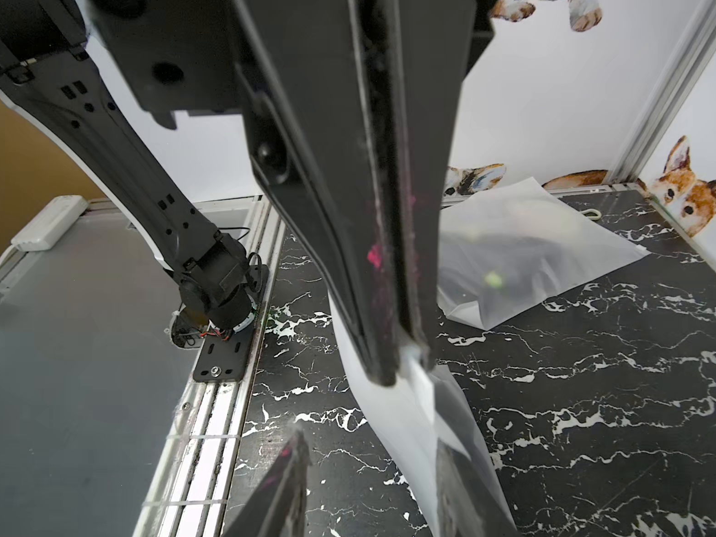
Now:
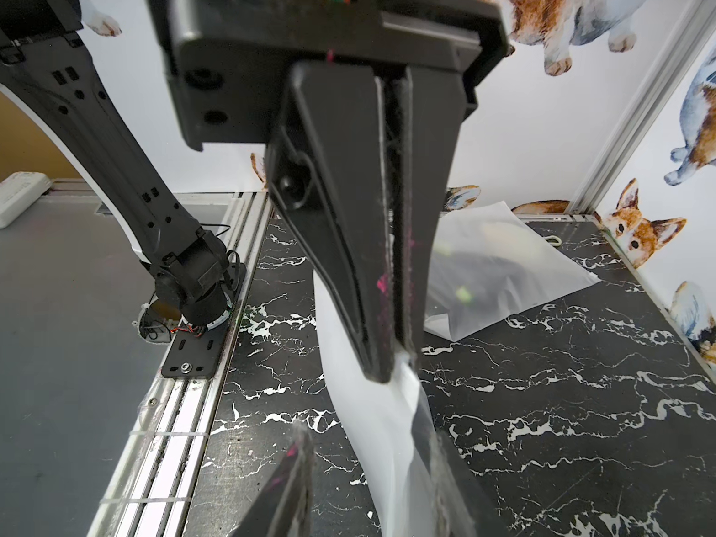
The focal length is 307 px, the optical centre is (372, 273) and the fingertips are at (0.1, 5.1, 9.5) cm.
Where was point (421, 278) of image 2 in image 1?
[429, 248]
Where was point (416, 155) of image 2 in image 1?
[407, 79]
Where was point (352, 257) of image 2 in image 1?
[333, 224]
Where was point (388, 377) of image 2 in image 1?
[393, 376]
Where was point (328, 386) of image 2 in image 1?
[350, 383]
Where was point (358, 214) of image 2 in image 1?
[336, 164]
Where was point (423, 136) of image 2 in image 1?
[415, 48]
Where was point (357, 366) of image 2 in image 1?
[359, 363]
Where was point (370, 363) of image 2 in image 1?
[370, 360]
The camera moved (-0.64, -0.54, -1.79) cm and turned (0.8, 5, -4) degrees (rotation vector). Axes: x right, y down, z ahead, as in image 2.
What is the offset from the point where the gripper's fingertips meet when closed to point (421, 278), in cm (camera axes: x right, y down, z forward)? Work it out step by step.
Match in image 1: (429, 248)
Lens distortion: small
Corrected for the turn = (429, 248) rotated by (-0.8, -5, 4) degrees = (403, 256)
Shift in y = 256 - 278 = -22 px
Pixels from centre = 256 - 273 = -17 px
Depth = (focal length * move down - pixels from centre * move ahead) / shift = (307 * (-0.54) - (-17) * (-1.79)) / (-22) = (-165.78 - 30.43) / (-22) = -196.21 / (-22) = 8.9 cm
Right of the camera = (x - centre x) * depth / focal length = (421 - 372) * 8.9 / 307 = 1.4 cm
Down from the camera = (y - centre y) * depth / focal length = (278 - 273) * 8.9 / 307 = 0.1 cm
From the fingertips = (right, down, depth) - fingertips = (1.4, 0.1, 8.9) - (0.1, 5.1, 9.5) = (1.3, -5.0, -0.6) cm
Between the fingers? no
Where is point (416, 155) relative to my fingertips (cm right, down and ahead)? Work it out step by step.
Match in image 1: (407, 79)
Lens distortion: small
Corrected for the turn = (407, 79) rotated by (-0.8, -5, 4) degrees = (393, 88)
Shift in y = 88 - 155 = -67 px
Pixels from centre = 88 - 273 = -185 px
Depth = (focal length * move down - pixels from centre * move ahead) / shift = (307 * (-0.54) - (-185) * (-1.79)) / (-67) = (-165.78 - 331.15) / (-67) = -496.93 / (-67) = 7.4 cm
Right of the camera ~ 1.0 cm
Down from the camera ~ -2.7 cm
From the fingertips = (right, down, depth) - fingertips = (1.0, -2.7, 7.4) - (0.1, 5.1, 9.5) = (0.9, -7.8, -2.1) cm
Between the fingers? no
